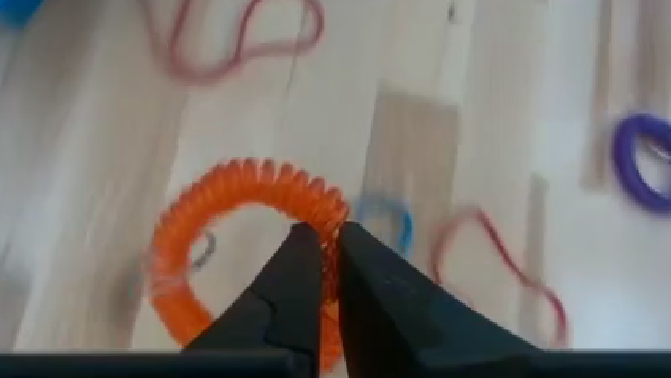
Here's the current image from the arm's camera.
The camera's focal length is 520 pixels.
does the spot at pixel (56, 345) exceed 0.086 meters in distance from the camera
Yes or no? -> Yes.
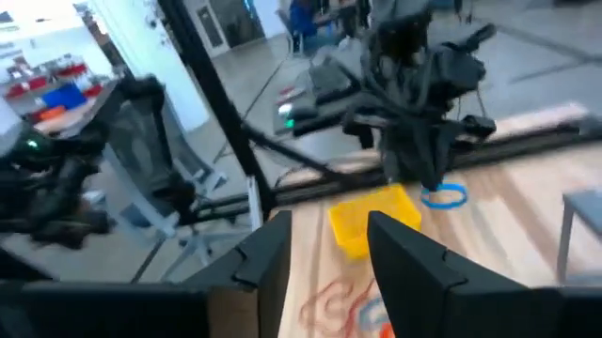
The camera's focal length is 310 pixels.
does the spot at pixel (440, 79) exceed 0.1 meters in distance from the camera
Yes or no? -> Yes.
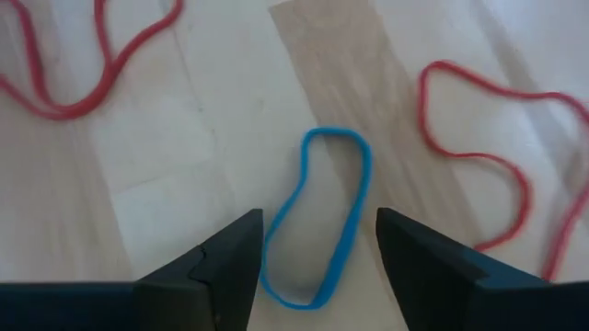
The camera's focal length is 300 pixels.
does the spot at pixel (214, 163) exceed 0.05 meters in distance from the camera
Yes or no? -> Yes.
